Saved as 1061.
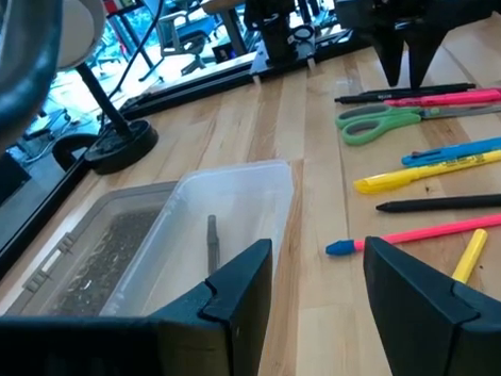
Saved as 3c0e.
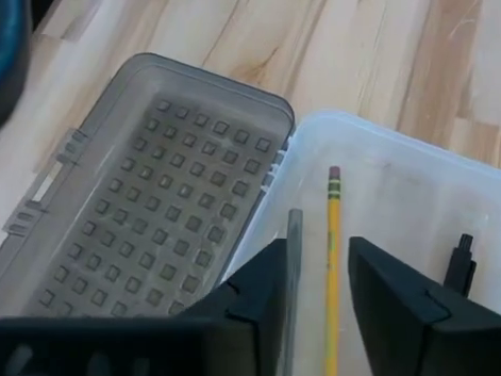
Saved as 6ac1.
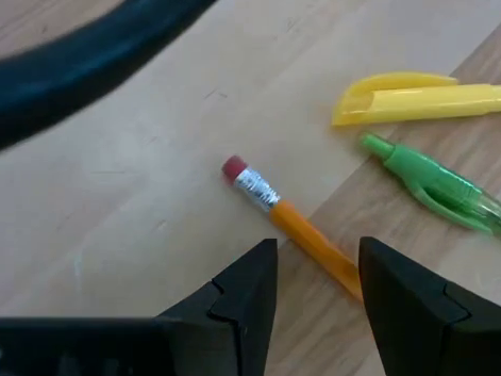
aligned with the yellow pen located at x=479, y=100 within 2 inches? No
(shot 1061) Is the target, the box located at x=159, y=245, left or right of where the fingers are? Left
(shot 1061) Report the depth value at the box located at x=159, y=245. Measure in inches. 13.4 inches
